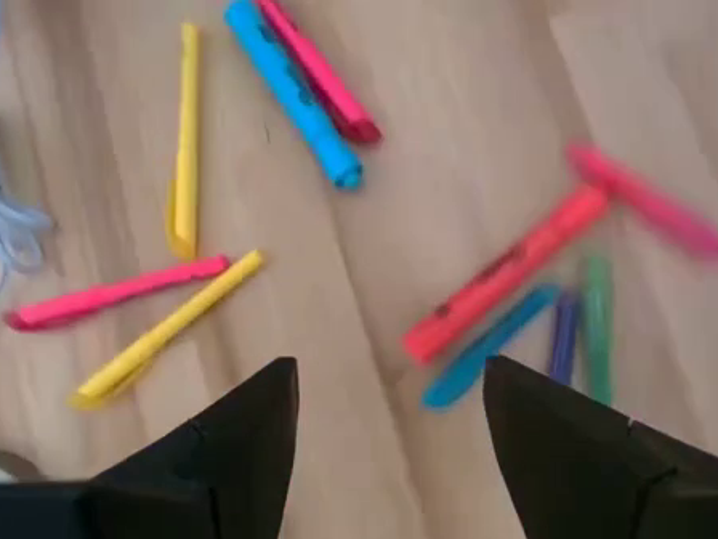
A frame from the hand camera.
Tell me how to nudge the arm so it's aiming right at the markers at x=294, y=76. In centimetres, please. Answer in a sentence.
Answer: Pointing the fingers straight at the markers at x=294, y=76 calls for a shift of 4.0 centimetres left and 7.0 centimetres up.
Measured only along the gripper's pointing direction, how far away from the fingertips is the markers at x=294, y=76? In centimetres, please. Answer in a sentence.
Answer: Measured along the approach axis, the fingertips are short of the markers at x=294, y=76 by 19.8 centimetres.
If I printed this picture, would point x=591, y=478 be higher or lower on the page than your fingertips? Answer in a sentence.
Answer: In the picture, point x=591, y=478 appears lower than the fingertips.
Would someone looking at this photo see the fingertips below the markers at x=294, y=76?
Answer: Yes.
